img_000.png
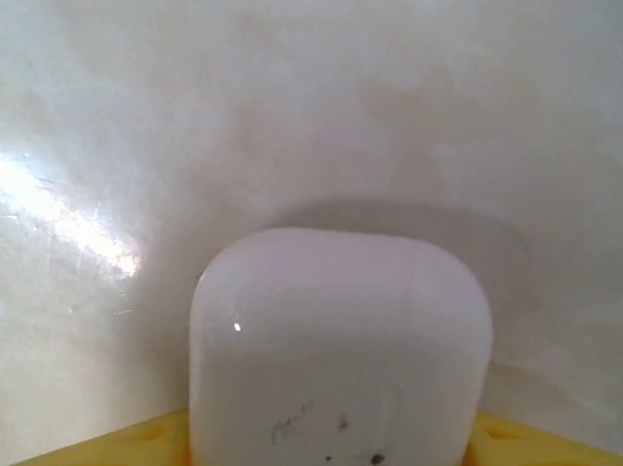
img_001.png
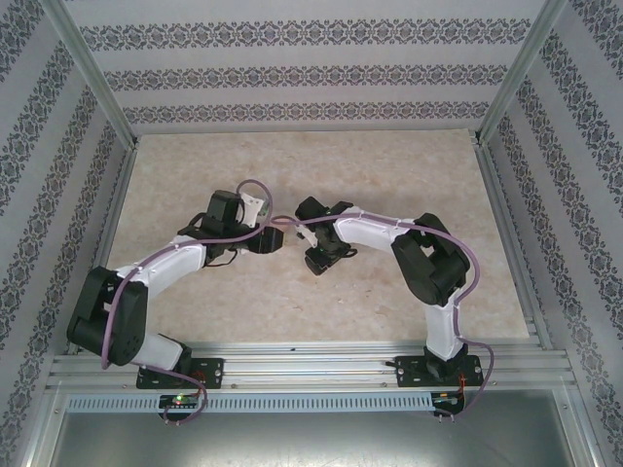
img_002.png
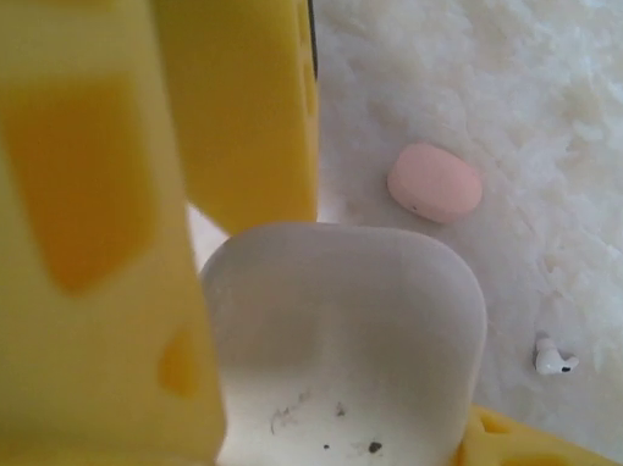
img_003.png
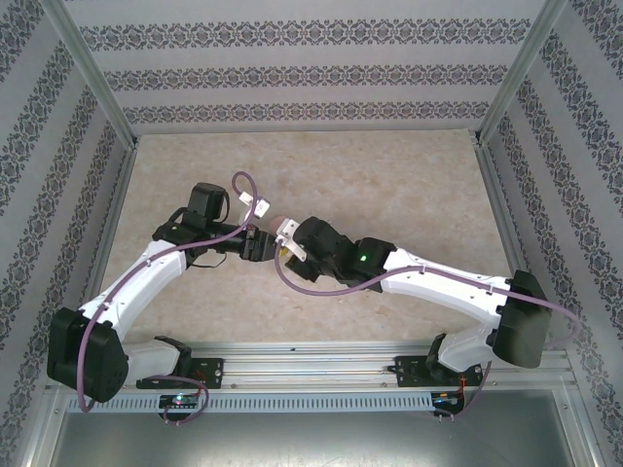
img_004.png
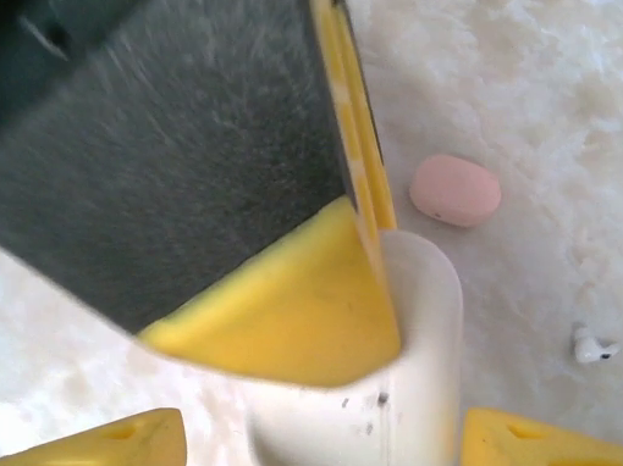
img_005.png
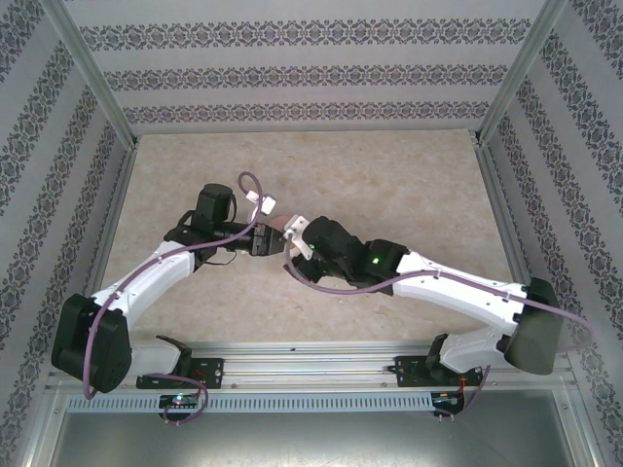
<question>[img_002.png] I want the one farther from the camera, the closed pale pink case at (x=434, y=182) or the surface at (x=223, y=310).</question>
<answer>The closed pale pink case at (x=434, y=182), I'd say.</answer>
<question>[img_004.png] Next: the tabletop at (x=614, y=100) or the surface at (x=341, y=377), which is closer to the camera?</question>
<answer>I'd say the surface at (x=341, y=377).</answer>
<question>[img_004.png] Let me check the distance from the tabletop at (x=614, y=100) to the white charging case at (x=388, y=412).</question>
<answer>It comes to 410 mm.</answer>
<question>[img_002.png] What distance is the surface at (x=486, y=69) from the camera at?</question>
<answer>It's roughly 371 mm from the lens.</answer>
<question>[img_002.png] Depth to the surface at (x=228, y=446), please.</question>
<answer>Its depth is about 70 mm.</answer>
